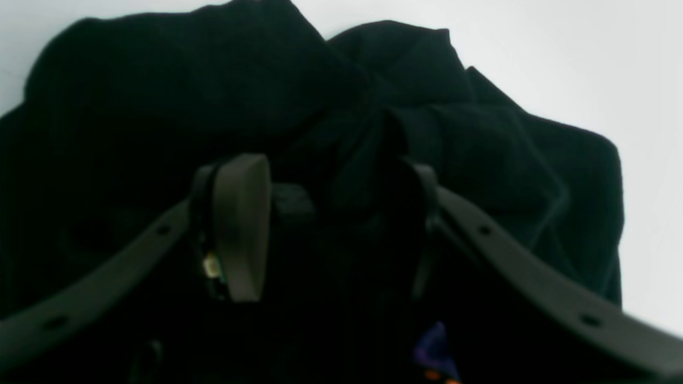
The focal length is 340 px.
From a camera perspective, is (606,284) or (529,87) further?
(529,87)

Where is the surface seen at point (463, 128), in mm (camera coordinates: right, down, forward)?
(55, -29, 161)

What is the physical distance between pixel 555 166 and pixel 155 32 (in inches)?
7.69

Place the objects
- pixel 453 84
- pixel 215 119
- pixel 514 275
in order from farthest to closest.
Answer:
pixel 453 84 > pixel 215 119 > pixel 514 275

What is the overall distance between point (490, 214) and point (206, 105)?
0.131 m

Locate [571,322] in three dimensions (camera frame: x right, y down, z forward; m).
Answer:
(0.035, 0.020, 0.054)

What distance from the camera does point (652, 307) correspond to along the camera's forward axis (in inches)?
8.35

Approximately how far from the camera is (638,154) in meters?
0.241

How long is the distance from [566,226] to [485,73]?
116mm

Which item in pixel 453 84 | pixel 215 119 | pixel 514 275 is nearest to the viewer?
pixel 514 275

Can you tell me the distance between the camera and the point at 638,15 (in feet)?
0.911

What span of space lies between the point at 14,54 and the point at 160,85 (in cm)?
10.6

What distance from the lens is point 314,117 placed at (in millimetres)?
164

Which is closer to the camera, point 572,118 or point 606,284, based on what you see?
point 606,284

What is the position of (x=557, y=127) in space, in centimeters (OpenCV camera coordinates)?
(10.9, -3.3, 18.0)

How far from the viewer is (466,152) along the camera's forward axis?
0.158m

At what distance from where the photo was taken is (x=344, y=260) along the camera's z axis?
12.7 centimetres

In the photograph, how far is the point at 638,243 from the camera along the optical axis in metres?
0.222

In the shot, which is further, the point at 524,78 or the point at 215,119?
the point at 524,78

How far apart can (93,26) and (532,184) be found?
200 millimetres

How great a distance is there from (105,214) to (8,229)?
43 mm

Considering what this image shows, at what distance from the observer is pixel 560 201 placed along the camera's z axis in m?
0.154

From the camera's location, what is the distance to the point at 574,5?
0.266m
